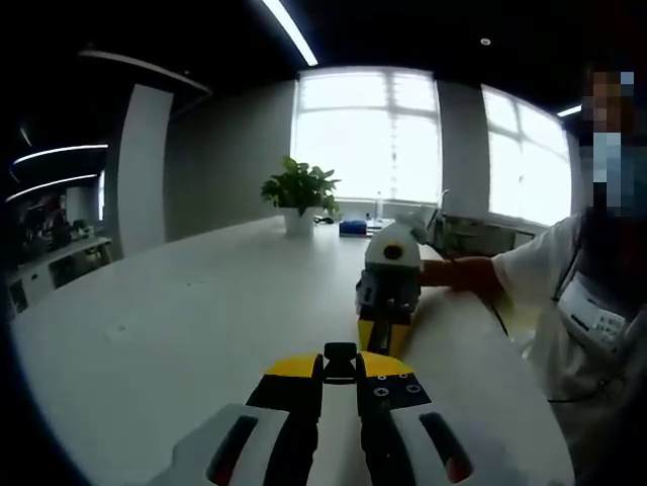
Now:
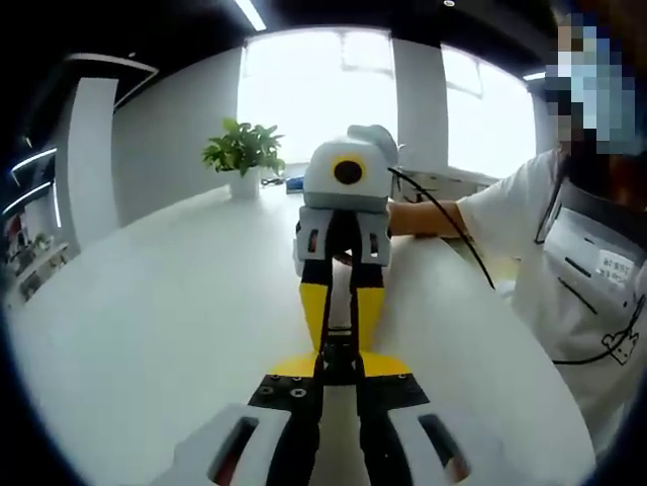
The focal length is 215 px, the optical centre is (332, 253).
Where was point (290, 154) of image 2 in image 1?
[339, 191]
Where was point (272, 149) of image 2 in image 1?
[328, 192]
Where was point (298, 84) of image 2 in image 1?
[349, 123]
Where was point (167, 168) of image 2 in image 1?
[217, 188]
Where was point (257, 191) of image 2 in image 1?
[311, 230]
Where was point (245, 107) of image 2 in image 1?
[299, 141]
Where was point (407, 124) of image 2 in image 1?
[451, 167]
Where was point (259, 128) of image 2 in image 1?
[317, 170]
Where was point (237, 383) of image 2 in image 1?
hidden
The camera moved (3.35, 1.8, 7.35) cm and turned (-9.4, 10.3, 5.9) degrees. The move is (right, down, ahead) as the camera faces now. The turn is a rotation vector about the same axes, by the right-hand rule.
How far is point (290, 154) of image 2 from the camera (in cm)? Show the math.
In image 1: (339, 191)
Lens distortion: too large to triangulate
Depth ≈ 217.0 cm
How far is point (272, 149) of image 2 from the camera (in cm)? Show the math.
In image 1: (328, 192)
Lens distortion: too large to triangulate
Depth ≈ 83.8 cm
